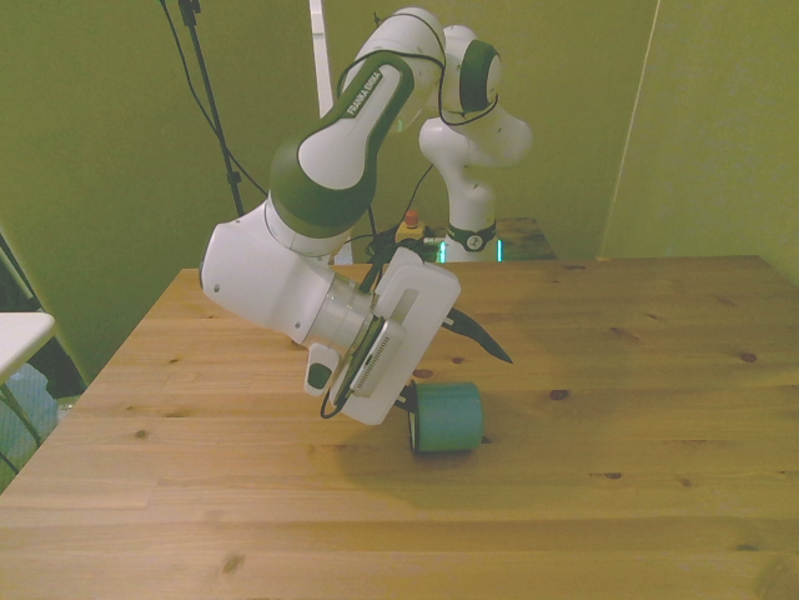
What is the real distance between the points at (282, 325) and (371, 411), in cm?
14.7
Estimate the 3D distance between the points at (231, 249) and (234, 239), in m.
0.01
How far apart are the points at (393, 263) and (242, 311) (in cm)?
16.2
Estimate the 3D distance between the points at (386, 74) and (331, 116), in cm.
11.5
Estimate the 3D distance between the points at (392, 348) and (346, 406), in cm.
8.8
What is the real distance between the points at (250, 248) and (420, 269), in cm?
17.1
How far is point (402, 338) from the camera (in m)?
0.53
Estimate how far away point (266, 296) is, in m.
0.48
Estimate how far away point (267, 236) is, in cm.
51.5
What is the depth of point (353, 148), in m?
0.47
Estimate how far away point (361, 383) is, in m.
0.55
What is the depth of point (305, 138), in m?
0.45
